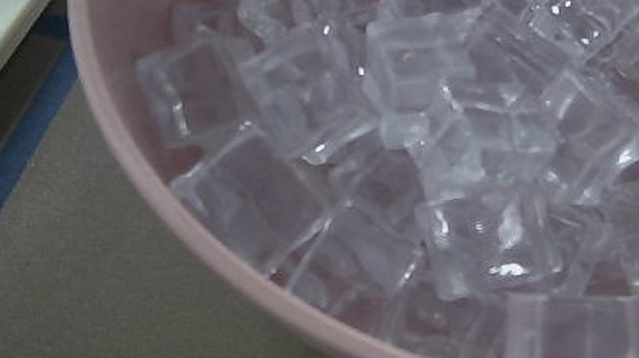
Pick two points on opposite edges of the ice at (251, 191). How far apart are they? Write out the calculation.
True size ≈ 2.5 cm
Edges: (213, 153), (302, 241)
Size in pixels = √((302 − 213)² + (241 − 153)²) = 125 px
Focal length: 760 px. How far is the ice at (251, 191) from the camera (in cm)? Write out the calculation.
Depth = focal length × true size / size in pixels = 760 × 2.5 / 125 = 15.2 cm
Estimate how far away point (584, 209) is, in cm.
17.3
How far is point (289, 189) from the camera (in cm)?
15.3
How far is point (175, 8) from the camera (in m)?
0.18
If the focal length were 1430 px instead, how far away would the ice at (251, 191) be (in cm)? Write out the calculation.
Depth = focal length × true size / size in pixels = 1430 × 2.5 / 125 = 28.6 cm
